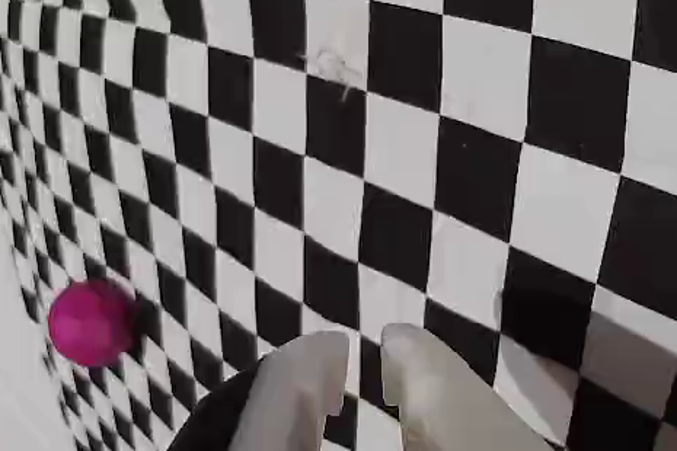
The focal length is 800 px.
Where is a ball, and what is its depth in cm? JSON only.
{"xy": [90, 319], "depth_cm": 27.8}
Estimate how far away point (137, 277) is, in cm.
28.4
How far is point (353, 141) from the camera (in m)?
0.172
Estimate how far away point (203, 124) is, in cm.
21.8
